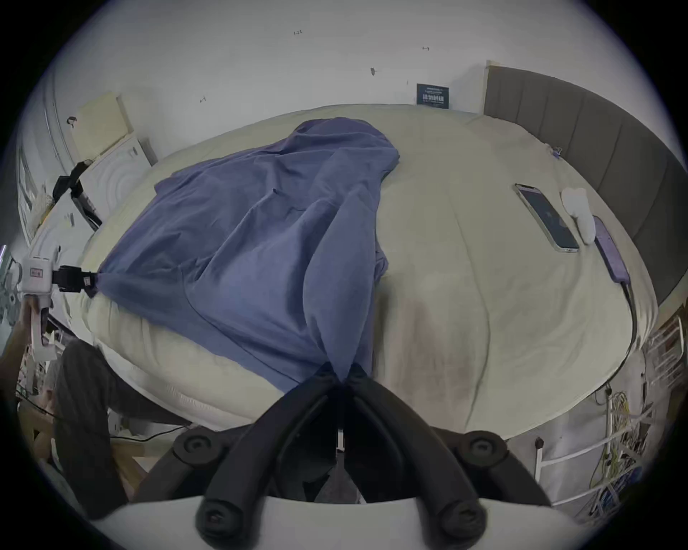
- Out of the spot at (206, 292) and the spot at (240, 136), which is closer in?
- the spot at (206, 292)
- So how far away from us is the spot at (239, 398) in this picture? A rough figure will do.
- 135 millimeters, roughly.
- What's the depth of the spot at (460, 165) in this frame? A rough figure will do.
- I'd estimate 278 millimeters.
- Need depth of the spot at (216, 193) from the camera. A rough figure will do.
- It's roughly 294 millimeters from the lens.
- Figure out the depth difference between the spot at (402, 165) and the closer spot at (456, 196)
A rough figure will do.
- By about 51 millimeters.
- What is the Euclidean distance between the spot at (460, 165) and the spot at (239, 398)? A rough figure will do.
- Close to 431 millimeters.
